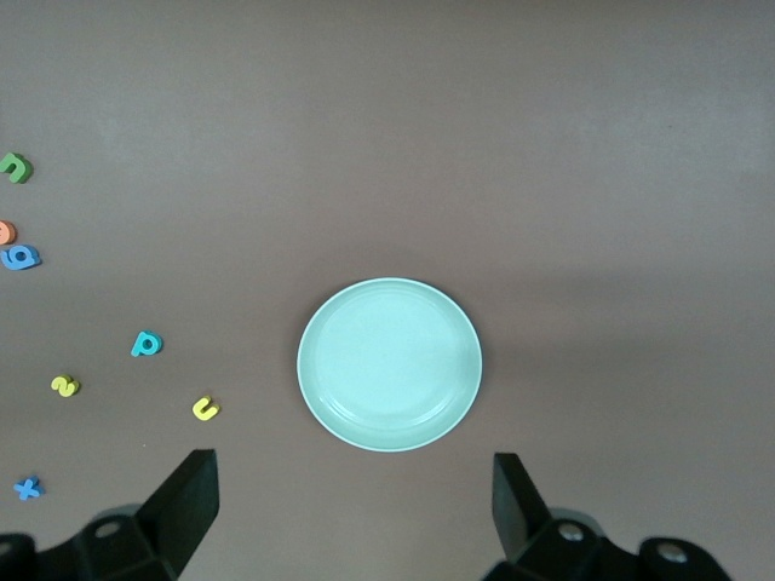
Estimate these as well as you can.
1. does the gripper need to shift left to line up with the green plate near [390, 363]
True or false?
False.
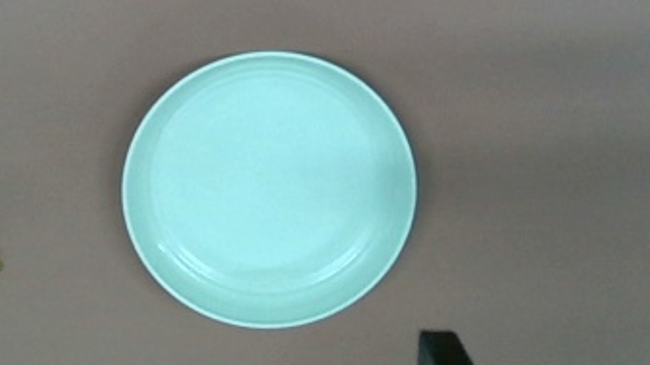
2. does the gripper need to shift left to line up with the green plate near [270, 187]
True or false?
False.
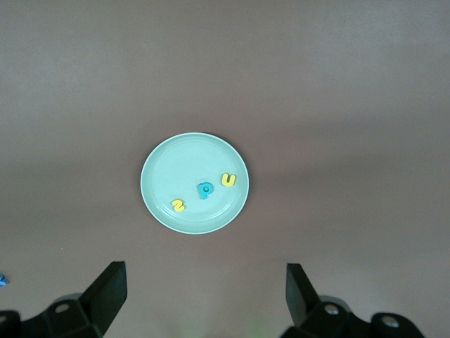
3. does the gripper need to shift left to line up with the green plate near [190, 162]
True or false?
True.
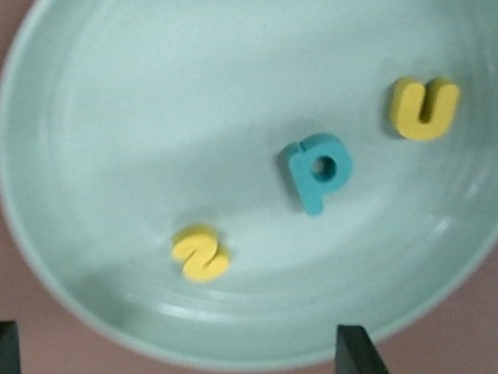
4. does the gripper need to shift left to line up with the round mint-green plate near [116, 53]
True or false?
True.
